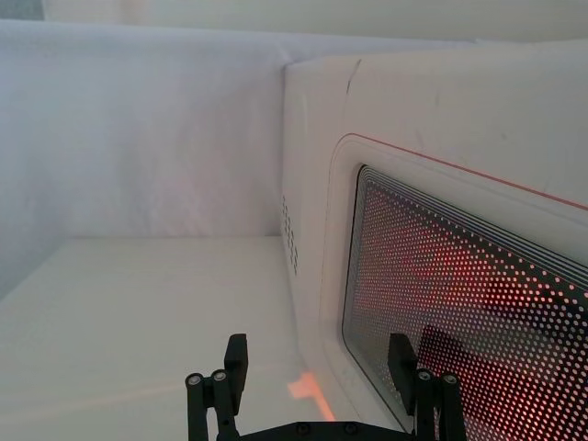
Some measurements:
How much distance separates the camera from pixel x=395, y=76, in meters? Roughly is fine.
About 0.16 m.
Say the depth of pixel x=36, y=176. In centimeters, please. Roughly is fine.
Looks like 51 cm.
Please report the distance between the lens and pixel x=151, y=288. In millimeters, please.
Estimated at 433 mm.
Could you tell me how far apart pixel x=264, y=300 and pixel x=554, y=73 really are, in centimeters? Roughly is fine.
Estimated: 38 cm.
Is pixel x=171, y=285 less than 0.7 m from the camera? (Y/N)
Y
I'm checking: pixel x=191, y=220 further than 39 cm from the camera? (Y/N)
Y
